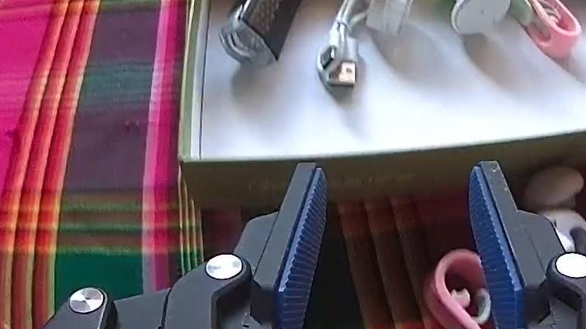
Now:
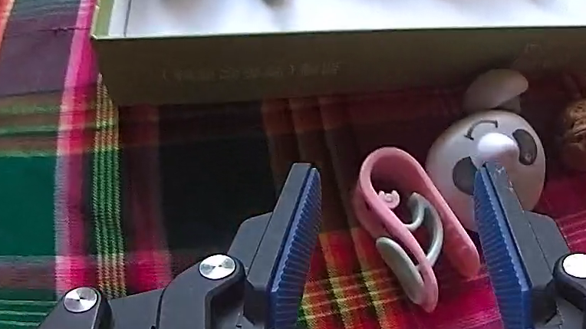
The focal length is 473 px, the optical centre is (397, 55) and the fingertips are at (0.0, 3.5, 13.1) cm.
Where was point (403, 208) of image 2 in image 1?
[472, 304]
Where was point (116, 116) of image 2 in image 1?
[199, 218]
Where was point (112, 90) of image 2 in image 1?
[195, 194]
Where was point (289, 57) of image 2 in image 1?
[366, 167]
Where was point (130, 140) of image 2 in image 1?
[214, 241]
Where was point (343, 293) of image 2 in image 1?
out of view
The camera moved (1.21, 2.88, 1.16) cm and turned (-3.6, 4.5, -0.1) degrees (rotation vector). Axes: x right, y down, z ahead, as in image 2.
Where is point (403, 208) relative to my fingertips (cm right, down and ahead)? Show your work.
Same point in image 1: (472, 304)
Lens distortion: too large to triangulate
Estimated depth ≈ 14.1 cm
Right of the camera = (x − centre x) × depth ÷ focal length = (403 − 397) × 14.1 ÷ 473 = 0.2 cm
Down from the camera = (y − centre y) × depth ÷ focal length = (208 − 55) × 14.1 ÷ 473 = 4.6 cm
From the fingertips = (right, down, depth) − fingertips = (0.2, 4.6, 14.1) − (0.0, 3.5, 13.1) = (0.2, 1.1, 1.0) cm
Between the fingers? maybe
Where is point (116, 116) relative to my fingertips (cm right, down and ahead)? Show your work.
Same point in image 1: (199, 218)
Lens distortion: too large to triangulate
Estimated depth ≈ 14.4 cm
Right of the camera ≈ -9.8 cm
Down from the camera ≈ 2.2 cm
From the fingertips = (right, down, depth) − fingertips = (-9.8, 2.2, 14.4) − (0.0, 3.5, 13.1) = (-9.8, -1.3, 1.3) cm
Between the fingers? no
